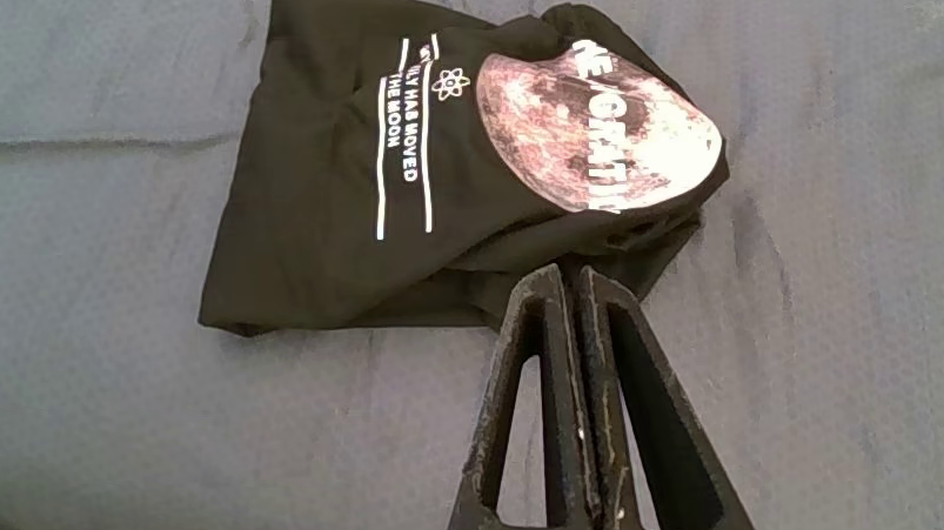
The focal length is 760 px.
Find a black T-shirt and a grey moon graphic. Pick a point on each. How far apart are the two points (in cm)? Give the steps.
Black T-shirt: pixel (470, 151), depth ≈ 38.1 cm
Grey moon graphic: pixel (539, 98), depth ≈ 40.1 cm
Offset across the image ≈ 4.8 cm
Depth offset = 40.1 − 38.1 = 2.0 cm
Distance = √(offset across the image² + depth offset²) = √(4.8² + 2.0²) = 5.2 cm
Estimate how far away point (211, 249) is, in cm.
42.7
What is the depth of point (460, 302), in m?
0.391
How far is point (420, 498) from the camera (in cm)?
38.5
